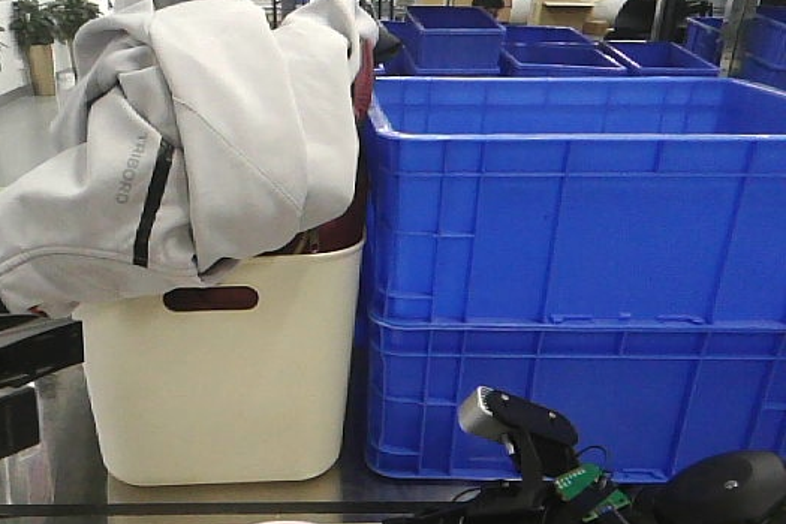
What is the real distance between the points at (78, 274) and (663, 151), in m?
0.445
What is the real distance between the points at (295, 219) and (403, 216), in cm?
11.9
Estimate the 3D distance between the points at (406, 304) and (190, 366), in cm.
18.9
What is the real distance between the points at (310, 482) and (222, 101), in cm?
36.1
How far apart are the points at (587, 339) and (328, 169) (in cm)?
28.3
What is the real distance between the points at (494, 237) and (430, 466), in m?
0.226
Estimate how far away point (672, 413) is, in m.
0.664
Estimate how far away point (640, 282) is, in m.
0.614
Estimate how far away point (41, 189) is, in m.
0.484
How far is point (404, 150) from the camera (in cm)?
56.6
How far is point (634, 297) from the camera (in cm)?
62.0
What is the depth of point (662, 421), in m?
0.669
